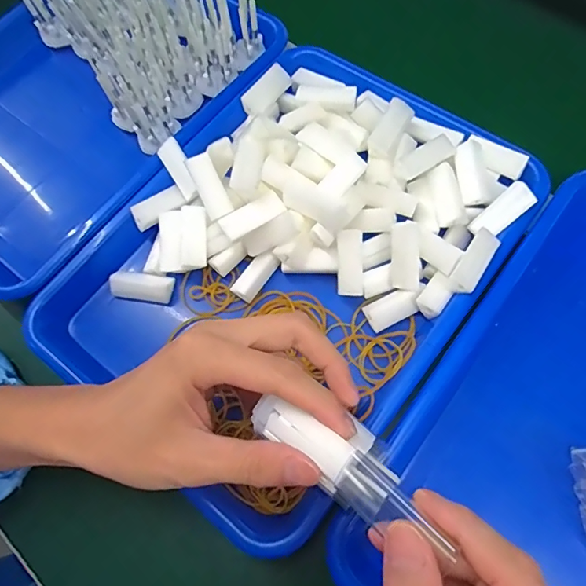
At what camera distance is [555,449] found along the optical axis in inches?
11.79

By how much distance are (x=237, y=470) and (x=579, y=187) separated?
0.993ft

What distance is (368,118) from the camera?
0.38 m

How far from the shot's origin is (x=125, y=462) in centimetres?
22.6

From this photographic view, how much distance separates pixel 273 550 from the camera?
0.882 feet

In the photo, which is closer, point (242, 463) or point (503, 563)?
point (503, 563)

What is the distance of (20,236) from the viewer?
0.42 m

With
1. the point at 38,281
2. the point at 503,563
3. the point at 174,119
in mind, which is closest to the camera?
the point at 503,563

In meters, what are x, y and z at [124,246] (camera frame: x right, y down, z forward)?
(-0.130, -0.036, 0.367)

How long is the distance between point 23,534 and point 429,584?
0.859 feet

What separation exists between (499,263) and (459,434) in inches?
4.60

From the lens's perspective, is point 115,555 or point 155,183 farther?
point 155,183

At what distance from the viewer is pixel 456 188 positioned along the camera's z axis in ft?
1.13

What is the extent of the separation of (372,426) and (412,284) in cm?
10.0

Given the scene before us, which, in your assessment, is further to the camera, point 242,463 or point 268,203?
point 268,203

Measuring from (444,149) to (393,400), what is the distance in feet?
0.61

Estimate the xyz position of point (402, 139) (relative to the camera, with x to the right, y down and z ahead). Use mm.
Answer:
(83, -116, 359)

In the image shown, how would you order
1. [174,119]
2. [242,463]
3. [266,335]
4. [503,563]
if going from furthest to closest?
[174,119] → [266,335] → [242,463] → [503,563]

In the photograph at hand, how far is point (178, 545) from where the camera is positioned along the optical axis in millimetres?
319

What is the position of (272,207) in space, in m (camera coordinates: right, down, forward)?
(-0.014, -0.059, 0.330)

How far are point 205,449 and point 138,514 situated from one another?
14.0 cm

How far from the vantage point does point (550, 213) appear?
33.4 cm

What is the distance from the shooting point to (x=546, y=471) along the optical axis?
29.6 cm
